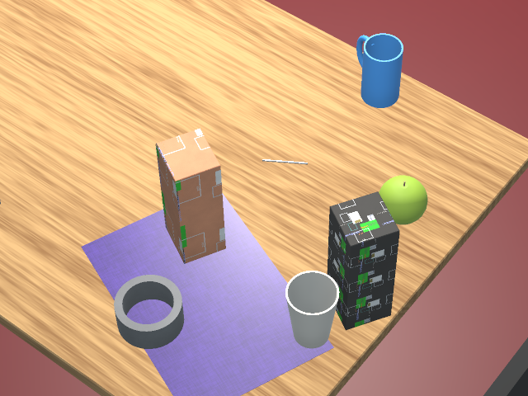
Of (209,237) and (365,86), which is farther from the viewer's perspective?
(365,86)

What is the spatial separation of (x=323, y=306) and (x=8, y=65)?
75.8cm

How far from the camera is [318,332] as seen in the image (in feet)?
6.346

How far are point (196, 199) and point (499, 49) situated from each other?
160.0 centimetres

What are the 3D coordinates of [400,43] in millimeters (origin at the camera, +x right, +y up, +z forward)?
(224, 254, 2205)

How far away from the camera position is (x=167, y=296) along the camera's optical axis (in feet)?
6.588

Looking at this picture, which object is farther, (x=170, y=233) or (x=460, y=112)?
(x=460, y=112)

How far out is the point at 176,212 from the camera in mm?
1982

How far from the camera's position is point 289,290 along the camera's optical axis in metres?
1.925

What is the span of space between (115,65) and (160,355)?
600 millimetres

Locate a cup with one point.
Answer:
[312,299]

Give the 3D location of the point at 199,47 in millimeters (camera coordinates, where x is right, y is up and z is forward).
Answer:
(-114, 265, 2363)

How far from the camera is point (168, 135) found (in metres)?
2.237

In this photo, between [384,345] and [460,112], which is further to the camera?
[384,345]

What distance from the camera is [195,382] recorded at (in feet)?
6.372

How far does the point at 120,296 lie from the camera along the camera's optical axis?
197.9 cm

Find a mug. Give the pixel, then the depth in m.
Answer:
[380,68], 2.193 m

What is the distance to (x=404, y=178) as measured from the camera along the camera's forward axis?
208.2cm

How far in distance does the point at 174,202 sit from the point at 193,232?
7.0 cm
